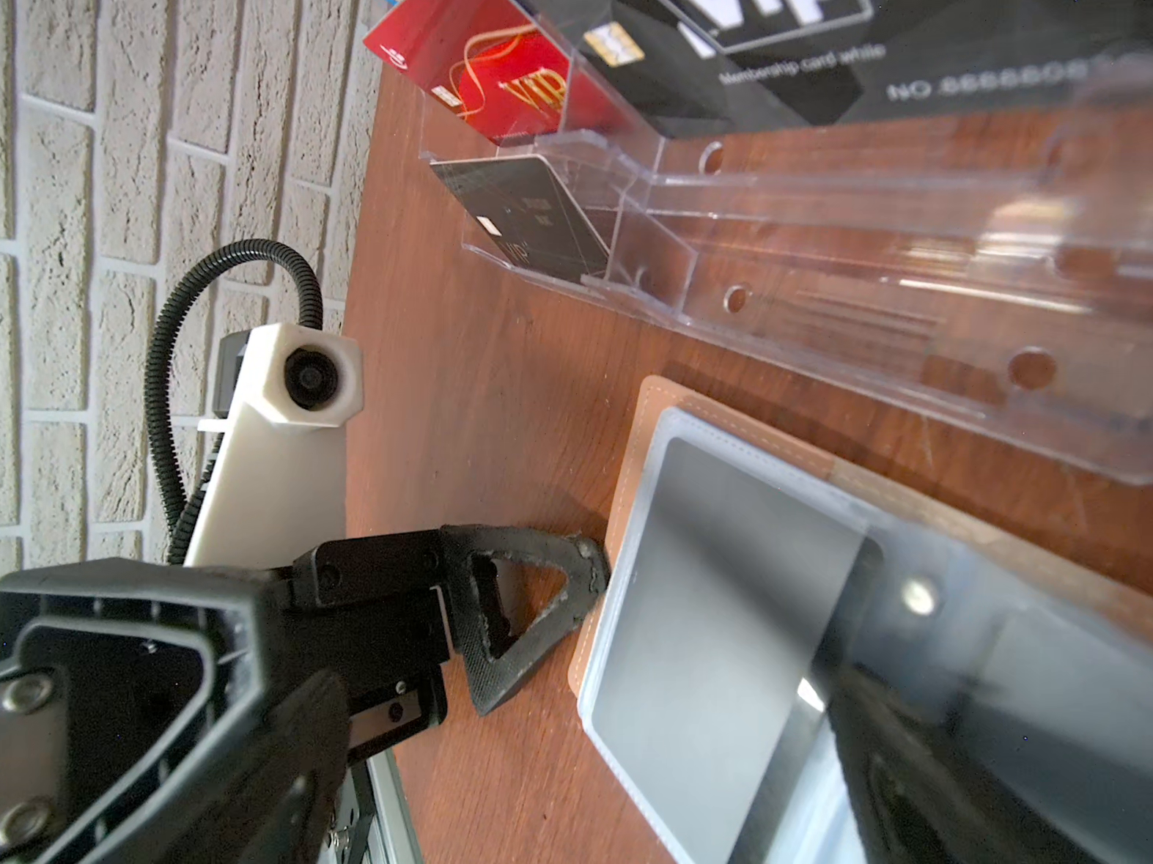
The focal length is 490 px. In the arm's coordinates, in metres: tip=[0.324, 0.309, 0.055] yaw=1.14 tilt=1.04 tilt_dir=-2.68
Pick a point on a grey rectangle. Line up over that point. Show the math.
Grey rectangle: at (720, 593)
Spot straight below the gripper: (711, 647)
Error right in the image ≈ 0.002 m
Error up in the image ≈ 0.012 m
Image right, in the arm's axes = (cos(yaw), sin(yaw)) = (cos(1.14), sin(1.14)) = (0.418, 0.909)
Image up, in the arm's axes = (-sin(yaw), cos(yaw)) = (-0.909, 0.418)
Move = error right * image right + error up * image up = 0.002 * (0.418, 0.909) + 0.012 * (-0.909, 0.418) = (-0.010, 0.007) m
Target = tip + move = (0.324, 0.309) + (-0.010, 0.007) = (0.314, 0.316) m
Length of the move = sqrt((-0.010)^2 + 0.007^2) = 0.012 m
Lined up before the move (within 0.02 m)? 0.012 < 0.02, so yes
